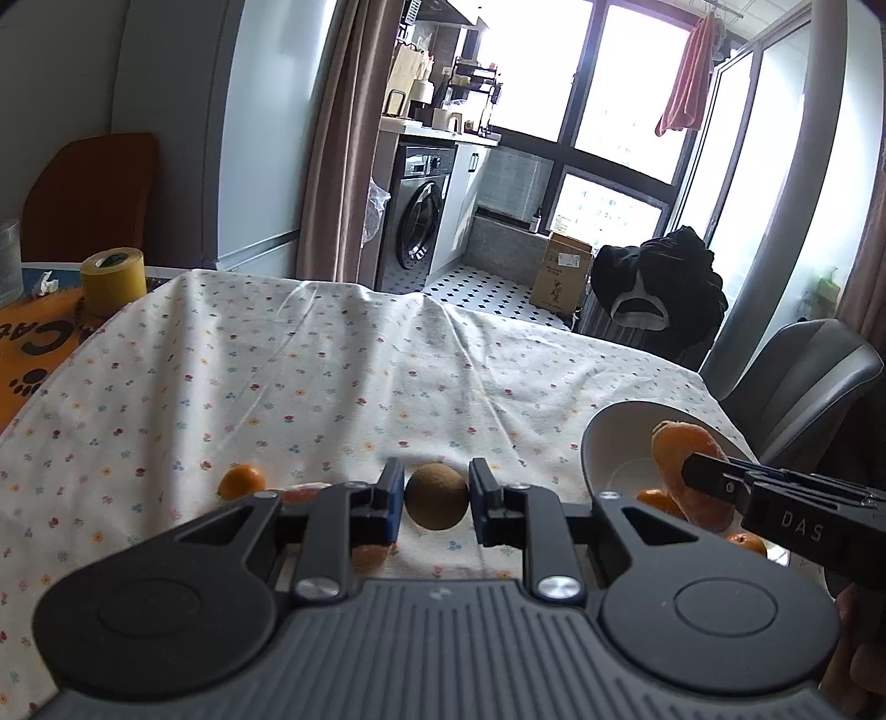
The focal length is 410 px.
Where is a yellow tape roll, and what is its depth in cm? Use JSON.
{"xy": [112, 276], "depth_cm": 31.8}
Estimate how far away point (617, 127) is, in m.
2.13
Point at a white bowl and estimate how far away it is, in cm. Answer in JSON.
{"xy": [616, 443], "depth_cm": 30.9}
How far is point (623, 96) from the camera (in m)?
2.00
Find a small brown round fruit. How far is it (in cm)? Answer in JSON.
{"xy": [435, 496], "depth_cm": 13.1}
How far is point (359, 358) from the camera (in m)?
0.35
